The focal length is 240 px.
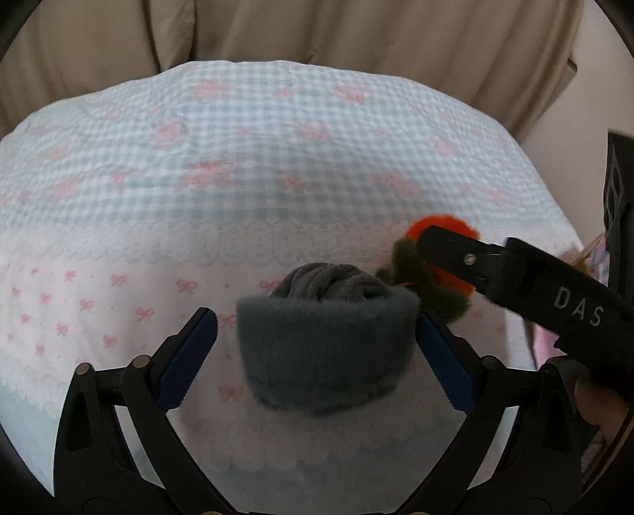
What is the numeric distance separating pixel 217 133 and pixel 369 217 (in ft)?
0.631

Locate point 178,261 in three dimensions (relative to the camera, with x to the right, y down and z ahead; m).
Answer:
(-0.107, 0.012, 0.167)

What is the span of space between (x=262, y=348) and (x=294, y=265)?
0.099 metres

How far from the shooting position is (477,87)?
0.511m

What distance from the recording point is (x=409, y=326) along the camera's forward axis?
101 mm

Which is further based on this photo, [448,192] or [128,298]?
[448,192]

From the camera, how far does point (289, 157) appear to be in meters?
0.243

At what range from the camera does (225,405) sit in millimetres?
124

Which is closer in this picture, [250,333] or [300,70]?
[250,333]

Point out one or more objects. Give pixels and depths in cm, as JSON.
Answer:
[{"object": "grey sock roll", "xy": [327, 349], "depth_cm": 9.2}, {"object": "gingham bedsheet", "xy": [277, 166], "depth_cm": 23.2}]

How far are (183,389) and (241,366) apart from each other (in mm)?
75

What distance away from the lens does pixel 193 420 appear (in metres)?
0.111

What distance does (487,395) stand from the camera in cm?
5.0

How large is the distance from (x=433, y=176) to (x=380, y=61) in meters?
0.362

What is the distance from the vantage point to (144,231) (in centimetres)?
16.9

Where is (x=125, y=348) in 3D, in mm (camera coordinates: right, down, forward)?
(-136, 73, 122)

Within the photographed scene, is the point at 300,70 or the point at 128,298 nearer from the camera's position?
the point at 128,298

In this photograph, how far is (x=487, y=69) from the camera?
17.64 inches
